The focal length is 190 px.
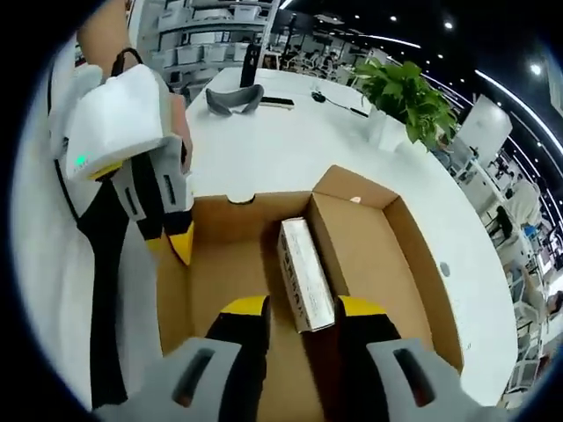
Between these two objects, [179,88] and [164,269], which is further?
[179,88]

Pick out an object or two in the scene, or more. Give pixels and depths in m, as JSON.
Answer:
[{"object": "small carton", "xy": [303, 272], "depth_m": 0.166}, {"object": "potted plant", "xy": [406, 94], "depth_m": 0.368}, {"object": "open shoe box", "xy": [387, 264], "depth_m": 0.196}]

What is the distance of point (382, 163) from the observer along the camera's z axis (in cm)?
49.0

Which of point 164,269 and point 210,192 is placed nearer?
point 164,269

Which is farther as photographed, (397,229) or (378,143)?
(378,143)

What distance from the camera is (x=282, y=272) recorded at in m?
0.216

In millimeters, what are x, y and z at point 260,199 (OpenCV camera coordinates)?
(-34, -16, 181)

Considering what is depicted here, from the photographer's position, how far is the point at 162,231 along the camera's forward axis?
135 millimetres

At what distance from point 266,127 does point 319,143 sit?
0.147 meters

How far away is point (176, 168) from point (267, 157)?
0.263 metres

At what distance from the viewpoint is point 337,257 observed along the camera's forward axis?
157mm

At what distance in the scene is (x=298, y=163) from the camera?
1.237ft

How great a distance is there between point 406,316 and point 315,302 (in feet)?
0.387

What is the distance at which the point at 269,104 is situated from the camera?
54.6 centimetres

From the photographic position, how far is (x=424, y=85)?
337mm

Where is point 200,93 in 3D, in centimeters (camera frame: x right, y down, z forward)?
(-37.6, -47.8, 54.3)

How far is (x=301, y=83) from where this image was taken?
0.921m

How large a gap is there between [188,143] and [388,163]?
0.533 metres
